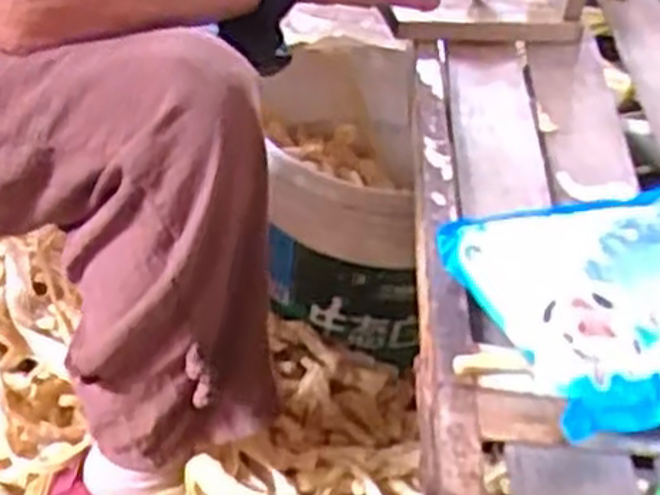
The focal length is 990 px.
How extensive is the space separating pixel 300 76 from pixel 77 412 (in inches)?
14.17

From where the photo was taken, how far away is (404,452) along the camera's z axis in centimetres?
80.4

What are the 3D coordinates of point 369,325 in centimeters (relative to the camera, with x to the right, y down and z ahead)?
(3.5, 6.8, 86.7)

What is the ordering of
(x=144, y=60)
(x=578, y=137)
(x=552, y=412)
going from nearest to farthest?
(x=552, y=412), (x=144, y=60), (x=578, y=137)

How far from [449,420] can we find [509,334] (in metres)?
0.058

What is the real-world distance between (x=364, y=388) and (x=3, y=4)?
1.476 feet

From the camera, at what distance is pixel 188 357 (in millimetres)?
611

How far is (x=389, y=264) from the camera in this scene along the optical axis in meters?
0.810

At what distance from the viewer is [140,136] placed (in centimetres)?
53.0

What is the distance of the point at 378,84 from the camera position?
95.0 cm

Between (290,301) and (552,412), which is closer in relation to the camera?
(552,412)

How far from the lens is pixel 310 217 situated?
810mm

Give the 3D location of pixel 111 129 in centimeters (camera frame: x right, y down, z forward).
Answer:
(-12.0, -6.5, 54.6)

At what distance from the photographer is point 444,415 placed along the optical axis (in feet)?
1.553

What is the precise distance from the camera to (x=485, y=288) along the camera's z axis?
51.6cm

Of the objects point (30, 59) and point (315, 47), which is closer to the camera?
point (30, 59)

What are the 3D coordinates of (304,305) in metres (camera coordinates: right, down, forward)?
(-0.022, 0.051, 0.873)

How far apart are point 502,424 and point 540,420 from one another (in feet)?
0.064

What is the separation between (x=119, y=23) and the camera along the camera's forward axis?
1.849 feet

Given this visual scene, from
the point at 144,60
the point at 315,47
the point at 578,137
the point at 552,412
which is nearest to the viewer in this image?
the point at 552,412

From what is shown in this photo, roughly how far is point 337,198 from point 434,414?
328 mm

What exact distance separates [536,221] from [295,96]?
1.416ft

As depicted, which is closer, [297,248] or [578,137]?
[578,137]
